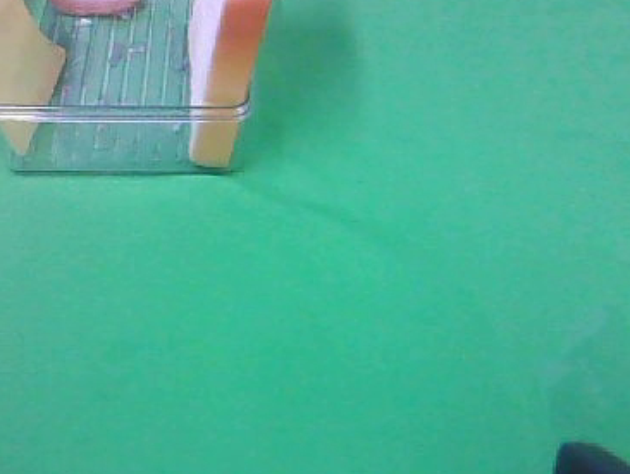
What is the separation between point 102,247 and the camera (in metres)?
0.400

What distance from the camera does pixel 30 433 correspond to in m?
0.342

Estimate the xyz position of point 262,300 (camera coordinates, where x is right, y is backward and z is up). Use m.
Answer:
(-0.024, -0.388, -0.029)

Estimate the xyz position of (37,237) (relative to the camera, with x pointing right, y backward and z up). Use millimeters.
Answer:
(-132, -401, 0)

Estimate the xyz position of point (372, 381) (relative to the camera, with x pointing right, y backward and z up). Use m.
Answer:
(0.024, -0.366, -0.062)

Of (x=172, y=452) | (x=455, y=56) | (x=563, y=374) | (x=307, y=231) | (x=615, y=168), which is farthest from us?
(x=455, y=56)

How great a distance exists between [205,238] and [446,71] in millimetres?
173

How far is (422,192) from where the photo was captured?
1.418ft

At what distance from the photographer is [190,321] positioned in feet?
1.242

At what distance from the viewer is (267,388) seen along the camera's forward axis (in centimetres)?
36.1

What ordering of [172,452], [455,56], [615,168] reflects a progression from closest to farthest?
[172,452] < [615,168] < [455,56]

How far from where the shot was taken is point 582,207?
17.02 inches

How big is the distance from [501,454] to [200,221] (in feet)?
0.566

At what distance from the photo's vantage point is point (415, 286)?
0.397 meters

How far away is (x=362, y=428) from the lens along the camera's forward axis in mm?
353

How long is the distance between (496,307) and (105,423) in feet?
0.587

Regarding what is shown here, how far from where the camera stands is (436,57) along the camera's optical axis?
19.40 inches

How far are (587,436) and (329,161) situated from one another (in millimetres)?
178

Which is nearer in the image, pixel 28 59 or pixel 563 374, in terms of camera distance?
pixel 563 374

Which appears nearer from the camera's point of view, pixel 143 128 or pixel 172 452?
pixel 172 452

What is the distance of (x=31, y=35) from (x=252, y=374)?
22.2 cm

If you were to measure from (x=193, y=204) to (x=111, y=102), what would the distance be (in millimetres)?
85

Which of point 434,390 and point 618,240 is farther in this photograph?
point 618,240
